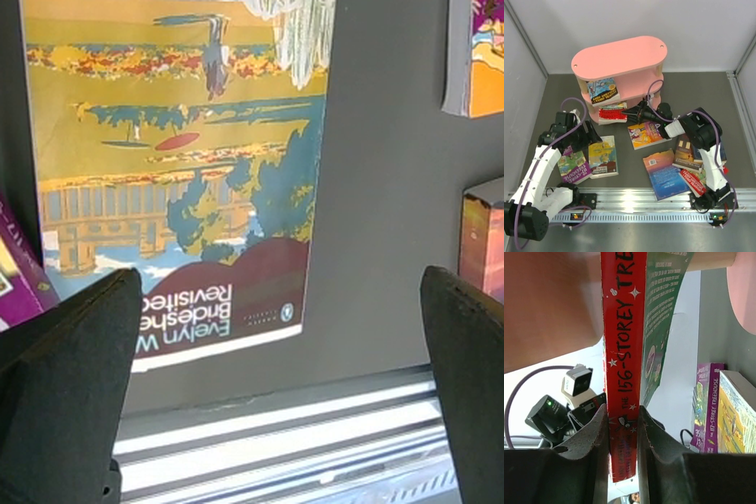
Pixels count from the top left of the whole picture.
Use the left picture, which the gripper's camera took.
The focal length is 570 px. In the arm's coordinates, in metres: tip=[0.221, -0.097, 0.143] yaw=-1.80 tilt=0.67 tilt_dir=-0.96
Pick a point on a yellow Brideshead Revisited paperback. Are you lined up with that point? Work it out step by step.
Yellow Brideshead Revisited paperback: pixel (175, 123)
Going straight down, the gripper lands at: (163, 170)
Gap right in the image ≈ 0.006 m
Gap up in the image ≈ 0.019 m
Image right, in the arm's axes = (cos(yaw), sin(yaw)) = (cos(-1.80), sin(-1.80)) = (-0.227, -0.974)
Image up, in the arm's axes = (-sin(yaw), cos(yaw)) = (0.974, -0.227)
Move = gap right × image right + gap up × image up = 0.006 × (-0.227, -0.974) + 0.019 × (0.974, -0.227) = (0.017, -0.010) m
New position = tip + move = (0.221, -0.097) + (0.017, -0.010) = (0.238, -0.107) m
Distance to move = √(0.017² + (-0.010)²) = 0.01972 m
Lined up (within 0.02 m)? 0.01972 < 0.02, so yes
